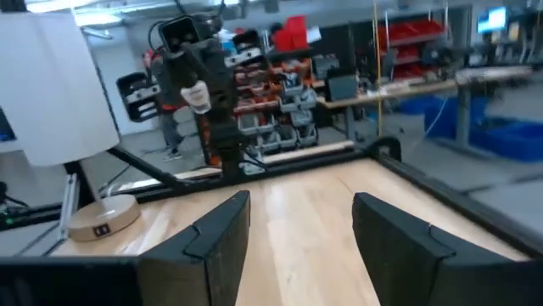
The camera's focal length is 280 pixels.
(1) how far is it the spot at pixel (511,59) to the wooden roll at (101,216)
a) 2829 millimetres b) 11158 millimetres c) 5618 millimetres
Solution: c) 5618 millimetres
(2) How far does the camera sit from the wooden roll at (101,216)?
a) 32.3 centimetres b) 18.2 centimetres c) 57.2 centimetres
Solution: c) 57.2 centimetres
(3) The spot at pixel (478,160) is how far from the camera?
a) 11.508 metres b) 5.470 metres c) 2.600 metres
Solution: c) 2.600 metres
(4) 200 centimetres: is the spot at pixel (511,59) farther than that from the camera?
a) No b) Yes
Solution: b) Yes
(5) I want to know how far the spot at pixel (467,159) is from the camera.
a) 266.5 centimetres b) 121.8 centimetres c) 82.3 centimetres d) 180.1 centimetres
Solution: a) 266.5 centimetres
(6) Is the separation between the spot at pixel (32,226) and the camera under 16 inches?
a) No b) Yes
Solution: a) No
